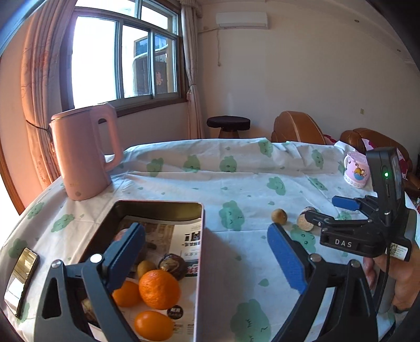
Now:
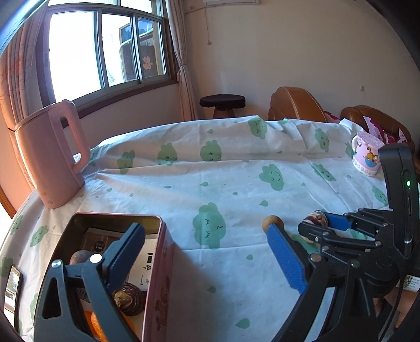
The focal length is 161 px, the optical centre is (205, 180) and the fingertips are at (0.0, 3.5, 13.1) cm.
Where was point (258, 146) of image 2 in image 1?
[266, 162]
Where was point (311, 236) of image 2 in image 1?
[315, 221]
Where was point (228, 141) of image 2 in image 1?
[242, 157]
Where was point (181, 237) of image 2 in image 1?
[211, 223]
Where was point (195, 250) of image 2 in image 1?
[223, 231]
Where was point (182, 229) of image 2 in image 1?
[211, 218]
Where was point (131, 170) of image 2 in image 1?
[160, 174]
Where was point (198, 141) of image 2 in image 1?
[218, 155]
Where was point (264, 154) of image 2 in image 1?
[270, 169]
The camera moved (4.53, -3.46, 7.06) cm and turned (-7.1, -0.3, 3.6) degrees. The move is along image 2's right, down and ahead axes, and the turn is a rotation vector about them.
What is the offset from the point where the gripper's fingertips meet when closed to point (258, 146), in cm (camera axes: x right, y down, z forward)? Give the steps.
Match in image 1: (266, 162)
Lens distortion: small
Without the rotation = (266, 162) rotated by (7.1, 0.3, -3.6) degrees = (266, 137)
Parallax in y = 137 − 146 = -9 px, too small to triangulate
Depth by eye ≈ 32.4 cm
Right of the camera ≈ 11.4 cm
Down from the camera ≈ -7.1 cm
Offset = (right, down, depth) − fingertips = (11.4, -7.1, 32.4) − (0.0, 3.5, 13.1) = (11.4, -10.6, 19.3) cm
Would the fingertips close on that exact spot? no
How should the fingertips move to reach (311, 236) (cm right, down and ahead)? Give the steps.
Match in image 1: (315, 221)
Lens distortion: too large to triangulate
Depth by eye ≈ 14.0 cm
Right of the camera ≈ 11.7 cm
Down from the camera ≈ 6.2 cm
Offset = (right, down, depth) − fingertips = (11.7, 6.2, 14.0) − (0.0, 3.5, 13.1) = (11.7, 2.7, 0.9) cm
Would the fingertips close on that exact spot? no
